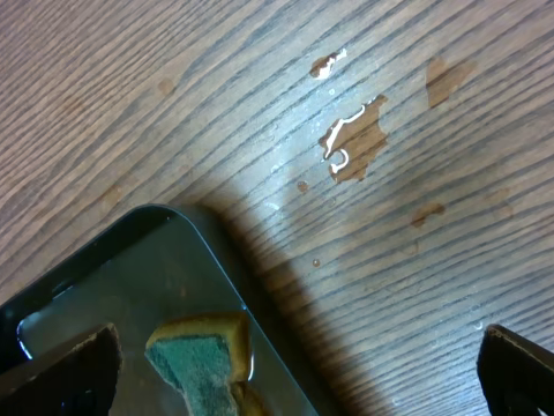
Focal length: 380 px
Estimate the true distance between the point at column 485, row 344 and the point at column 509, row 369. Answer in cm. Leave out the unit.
1.2
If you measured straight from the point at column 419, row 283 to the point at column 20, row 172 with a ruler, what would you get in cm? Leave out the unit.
25.0
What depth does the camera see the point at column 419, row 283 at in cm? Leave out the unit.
19.5
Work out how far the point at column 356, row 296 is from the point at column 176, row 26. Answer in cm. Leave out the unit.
17.6
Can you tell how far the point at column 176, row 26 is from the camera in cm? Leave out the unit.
20.2
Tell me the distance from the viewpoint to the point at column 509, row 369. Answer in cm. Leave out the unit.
7.9
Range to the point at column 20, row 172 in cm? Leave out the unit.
24.3
